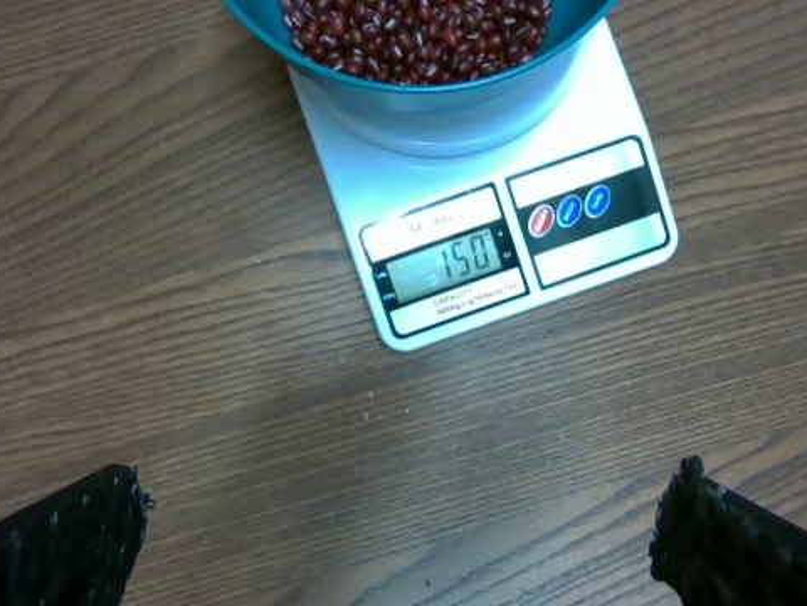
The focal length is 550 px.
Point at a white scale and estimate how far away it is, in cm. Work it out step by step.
Position in the image: (500, 228)
Opposite edges: (339, 215), (640, 112)
Size in the image = sqrt((640 - 339)^2 + (215 - 112)^2) = 318 px
Real size ≈ 15.1 cm
Depth = focal length * real size / size in the image = 550 * 15.1 / 318 = 26.1 cm
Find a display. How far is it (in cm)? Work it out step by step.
Position in the image: (459, 260)
Opposite edges: (392, 284), (495, 248)
Size in the image = sqrt((495 - 392)^2 + (284 - 248)^2) = 109 px
Real size ≈ 5.2 cm
Depth = focal length * real size / size in the image = 550 * 5.2 / 109 = 26.2 cm
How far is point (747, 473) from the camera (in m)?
0.27
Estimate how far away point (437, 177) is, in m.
0.26
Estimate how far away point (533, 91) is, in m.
0.24
